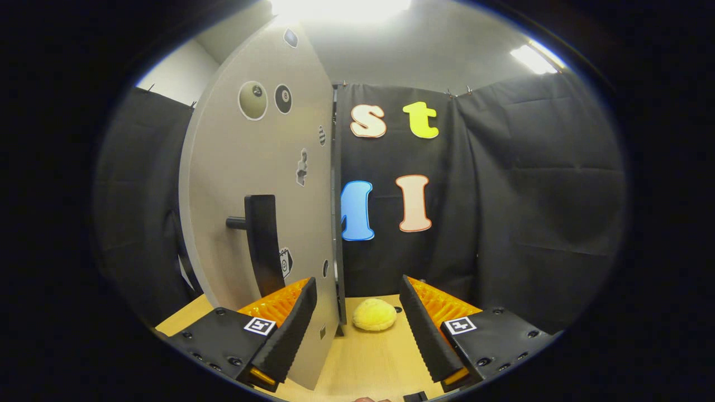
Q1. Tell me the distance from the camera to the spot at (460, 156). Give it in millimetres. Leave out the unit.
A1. 886

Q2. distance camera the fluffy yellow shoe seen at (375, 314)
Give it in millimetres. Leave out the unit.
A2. 554

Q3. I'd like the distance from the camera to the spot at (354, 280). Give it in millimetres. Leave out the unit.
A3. 894

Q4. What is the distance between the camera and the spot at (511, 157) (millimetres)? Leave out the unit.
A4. 631

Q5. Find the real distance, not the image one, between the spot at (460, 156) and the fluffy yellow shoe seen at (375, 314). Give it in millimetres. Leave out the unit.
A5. 980

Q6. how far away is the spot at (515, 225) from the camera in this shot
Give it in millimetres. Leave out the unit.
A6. 631

